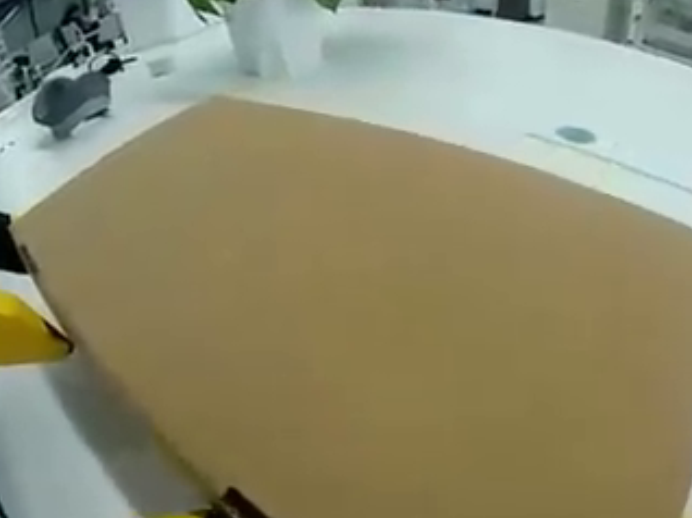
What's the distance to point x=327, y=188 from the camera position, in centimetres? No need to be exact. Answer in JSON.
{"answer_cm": 16}
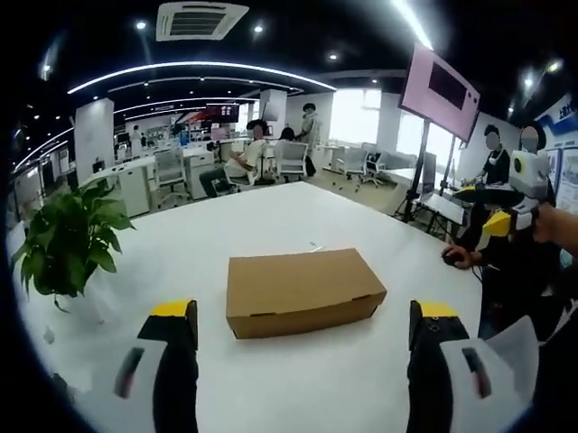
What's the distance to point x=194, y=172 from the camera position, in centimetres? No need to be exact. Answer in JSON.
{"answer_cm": 254}
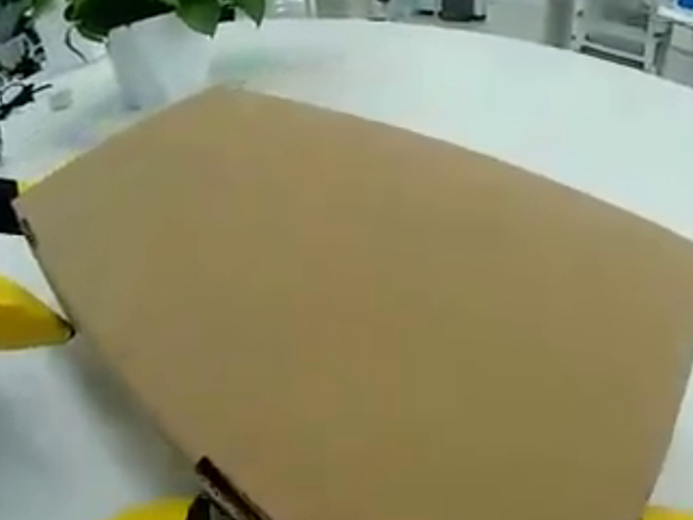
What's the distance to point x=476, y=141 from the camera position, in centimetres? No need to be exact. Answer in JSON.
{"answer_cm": 39}
